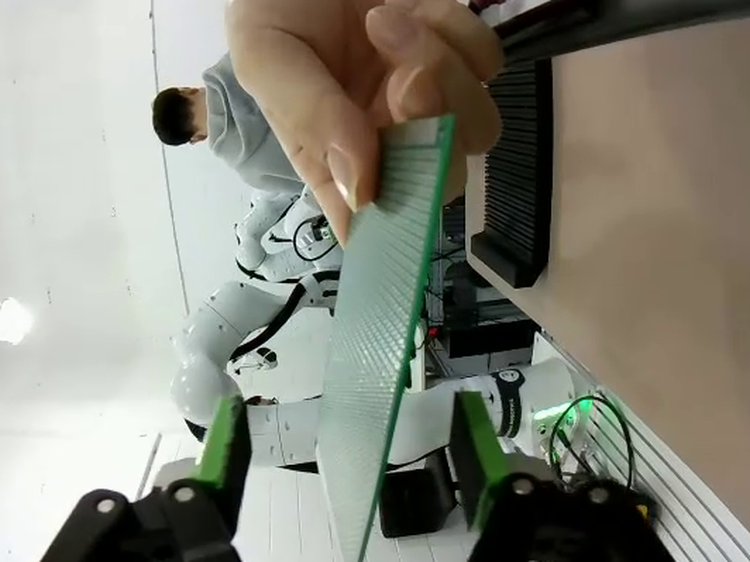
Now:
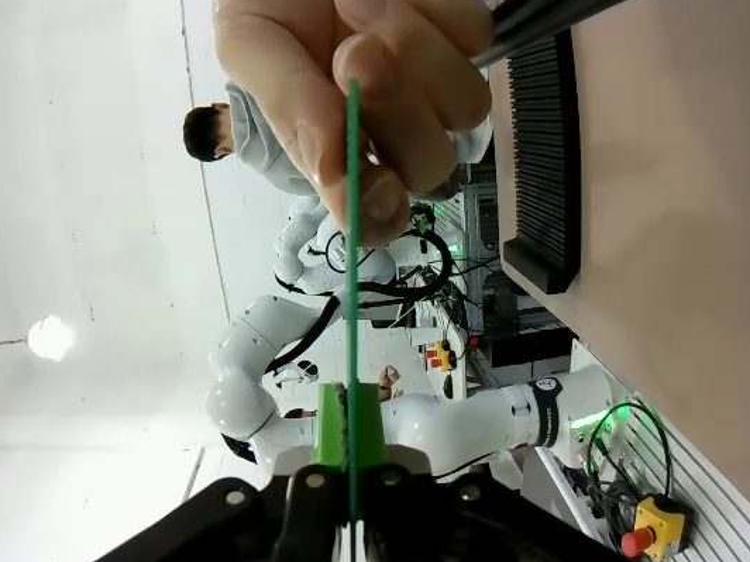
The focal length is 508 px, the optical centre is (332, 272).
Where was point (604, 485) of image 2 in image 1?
[566, 476]
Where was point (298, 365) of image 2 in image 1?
[257, 352]
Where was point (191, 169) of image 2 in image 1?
[152, 149]
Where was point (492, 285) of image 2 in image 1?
[452, 276]
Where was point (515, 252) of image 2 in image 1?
[482, 246]
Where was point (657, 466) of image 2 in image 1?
[619, 459]
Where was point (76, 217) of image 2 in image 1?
[36, 198]
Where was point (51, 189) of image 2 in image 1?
[12, 169]
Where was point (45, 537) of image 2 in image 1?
[3, 523]
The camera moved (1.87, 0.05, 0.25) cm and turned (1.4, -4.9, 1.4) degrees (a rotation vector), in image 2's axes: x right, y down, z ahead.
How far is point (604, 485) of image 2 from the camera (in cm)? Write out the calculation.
Same point in image 1: (566, 476)
Lens distortion: too large to triangulate
Estimated depth ≈ 78.8 cm
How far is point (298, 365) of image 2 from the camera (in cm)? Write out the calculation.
Same point in image 1: (257, 352)
Lens distortion: small
Corrected for the turn = (257, 352) rotated by (-1.4, 4.9, -1.4) degrees = (303, 365)
Parallax in x = 303 − 298 = 5 px, too small to triangulate
Estimated depth ≈ 262.0 cm
